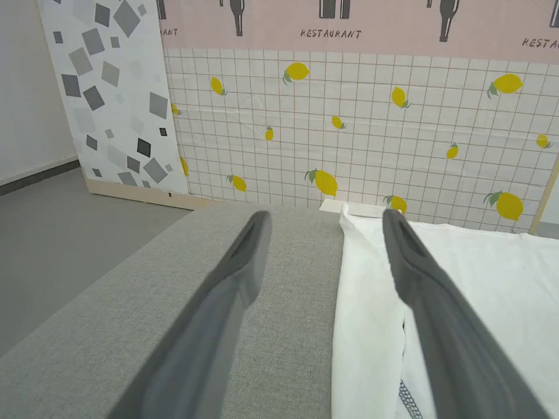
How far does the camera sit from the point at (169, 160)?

Around 122.2 cm.

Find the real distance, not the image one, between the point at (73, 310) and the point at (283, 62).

~83.8 cm

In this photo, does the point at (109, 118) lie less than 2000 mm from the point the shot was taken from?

Yes

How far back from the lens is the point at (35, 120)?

The depth is 158.4 cm.

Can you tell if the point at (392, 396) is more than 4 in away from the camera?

Yes

